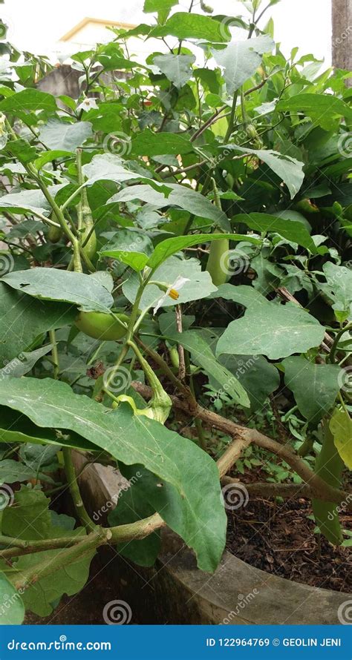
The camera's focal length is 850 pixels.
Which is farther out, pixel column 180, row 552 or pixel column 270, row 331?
pixel column 180, row 552
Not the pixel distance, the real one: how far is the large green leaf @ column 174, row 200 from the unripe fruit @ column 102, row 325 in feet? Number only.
0.8
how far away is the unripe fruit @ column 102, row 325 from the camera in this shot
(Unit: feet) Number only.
3.8
